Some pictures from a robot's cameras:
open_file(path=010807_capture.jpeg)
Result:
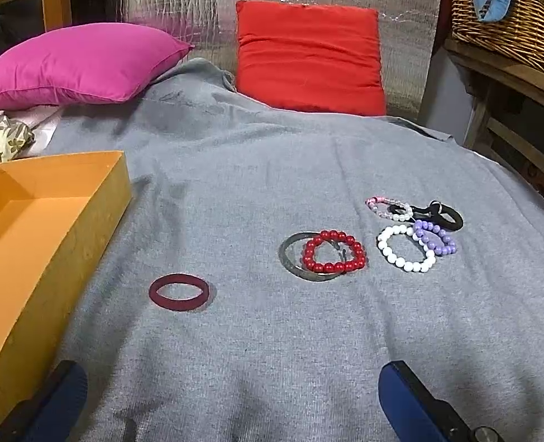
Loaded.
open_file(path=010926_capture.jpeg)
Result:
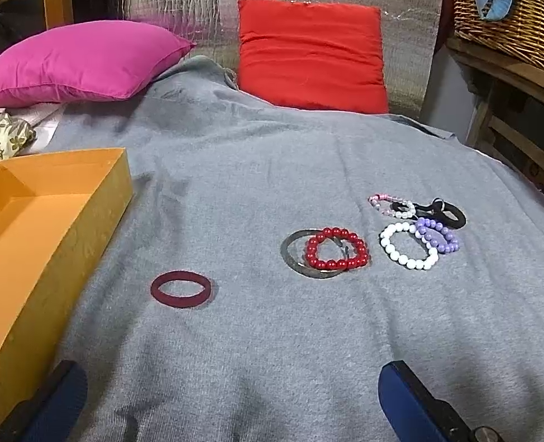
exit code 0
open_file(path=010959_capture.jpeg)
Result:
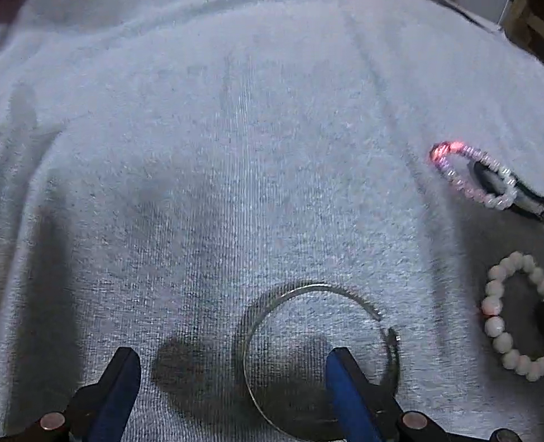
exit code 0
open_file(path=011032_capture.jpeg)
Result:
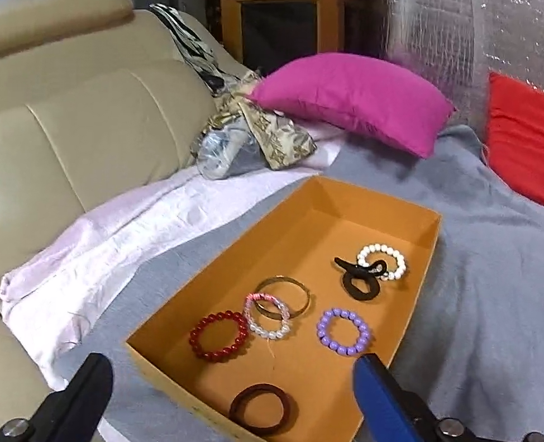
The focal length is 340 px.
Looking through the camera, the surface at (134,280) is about 41 cm away.
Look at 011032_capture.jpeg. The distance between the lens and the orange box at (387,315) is 35 cm.
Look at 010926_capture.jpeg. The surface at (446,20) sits 84 cm from the camera.
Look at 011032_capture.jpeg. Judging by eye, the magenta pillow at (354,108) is 60 cm from the camera.
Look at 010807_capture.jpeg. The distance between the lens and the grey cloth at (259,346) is 24 cm.
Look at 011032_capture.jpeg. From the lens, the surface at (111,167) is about 57 cm away.
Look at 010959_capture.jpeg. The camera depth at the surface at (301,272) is 14 cm.
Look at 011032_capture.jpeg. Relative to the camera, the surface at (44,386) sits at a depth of 29 cm.
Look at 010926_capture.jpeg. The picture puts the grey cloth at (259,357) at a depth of 23 cm.
